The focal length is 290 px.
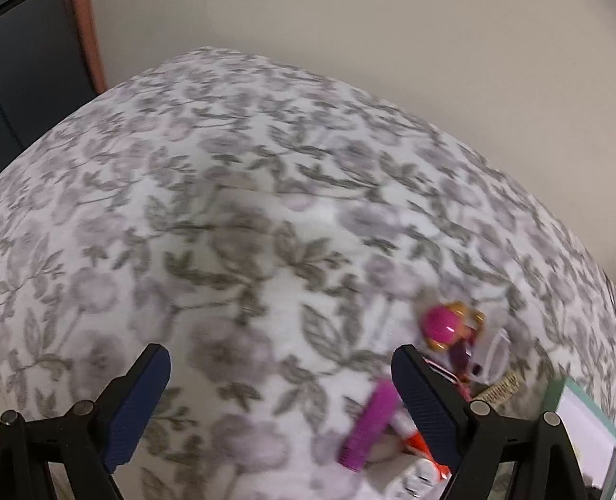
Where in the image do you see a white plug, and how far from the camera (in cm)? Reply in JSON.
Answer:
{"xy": [408, 482], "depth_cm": 16.4}

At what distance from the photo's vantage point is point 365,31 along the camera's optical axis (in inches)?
16.35

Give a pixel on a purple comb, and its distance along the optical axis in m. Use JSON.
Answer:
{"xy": [367, 420], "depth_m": 0.198}

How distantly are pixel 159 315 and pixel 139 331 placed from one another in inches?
0.94

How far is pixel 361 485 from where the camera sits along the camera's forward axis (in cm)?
17.3

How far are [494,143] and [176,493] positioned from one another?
2.046 feet

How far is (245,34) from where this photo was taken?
53.7 cm

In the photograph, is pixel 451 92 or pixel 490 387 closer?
pixel 490 387

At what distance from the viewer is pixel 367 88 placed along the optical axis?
0.489 metres

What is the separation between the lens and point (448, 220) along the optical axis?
31.7 centimetres

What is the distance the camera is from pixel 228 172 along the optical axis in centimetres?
32.6

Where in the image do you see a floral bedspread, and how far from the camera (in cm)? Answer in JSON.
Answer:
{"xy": [233, 226], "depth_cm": 28.4}

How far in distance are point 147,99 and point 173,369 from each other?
1.509 feet

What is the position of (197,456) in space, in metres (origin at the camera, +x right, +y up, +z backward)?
(-0.081, -0.158, -0.171)

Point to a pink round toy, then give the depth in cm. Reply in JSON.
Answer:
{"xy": [447, 325], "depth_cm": 22.1}

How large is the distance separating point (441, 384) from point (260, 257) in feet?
0.694

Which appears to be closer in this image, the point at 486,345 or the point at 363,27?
the point at 486,345

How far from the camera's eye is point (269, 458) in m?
0.179

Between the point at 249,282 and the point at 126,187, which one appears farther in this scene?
the point at 126,187

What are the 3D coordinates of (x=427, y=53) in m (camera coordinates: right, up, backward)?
(0.212, 0.335, -0.386)

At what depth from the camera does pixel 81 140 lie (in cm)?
34.7
